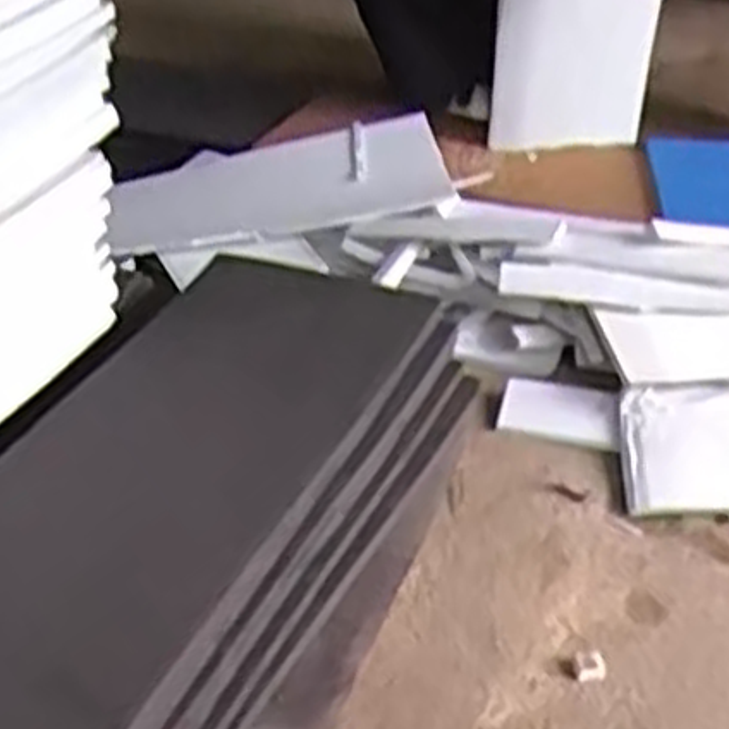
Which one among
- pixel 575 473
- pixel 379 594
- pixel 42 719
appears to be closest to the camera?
pixel 42 719

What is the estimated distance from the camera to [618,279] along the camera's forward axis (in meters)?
1.300

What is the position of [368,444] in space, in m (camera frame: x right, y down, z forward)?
(0.004, 0.075, 1.083)

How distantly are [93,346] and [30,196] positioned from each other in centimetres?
16.7

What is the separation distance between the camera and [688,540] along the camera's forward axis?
1.099m

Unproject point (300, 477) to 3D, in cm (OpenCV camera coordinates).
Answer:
(-5.6, 9.7, 99.6)

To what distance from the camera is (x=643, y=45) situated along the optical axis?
1453mm

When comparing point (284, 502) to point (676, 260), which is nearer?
point (284, 502)

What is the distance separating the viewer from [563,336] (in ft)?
4.304

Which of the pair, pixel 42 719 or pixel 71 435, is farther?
pixel 71 435

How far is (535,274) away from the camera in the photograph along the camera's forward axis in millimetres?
1310

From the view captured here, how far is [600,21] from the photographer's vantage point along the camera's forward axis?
1.421 meters

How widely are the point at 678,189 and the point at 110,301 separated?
0.702 metres

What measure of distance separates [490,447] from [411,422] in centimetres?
10.3

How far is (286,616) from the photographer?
3.082 ft

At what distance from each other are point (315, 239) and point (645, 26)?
471 mm

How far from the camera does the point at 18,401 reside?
105.6cm

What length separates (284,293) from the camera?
120.2 centimetres

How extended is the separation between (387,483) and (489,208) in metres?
0.434

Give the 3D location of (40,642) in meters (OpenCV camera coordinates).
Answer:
(-0.237, 0.202, 0.825)

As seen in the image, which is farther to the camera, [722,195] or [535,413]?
[722,195]

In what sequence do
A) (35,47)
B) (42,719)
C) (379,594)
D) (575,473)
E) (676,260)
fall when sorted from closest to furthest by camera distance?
(42,719), (35,47), (379,594), (575,473), (676,260)

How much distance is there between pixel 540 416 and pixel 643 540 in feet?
0.606
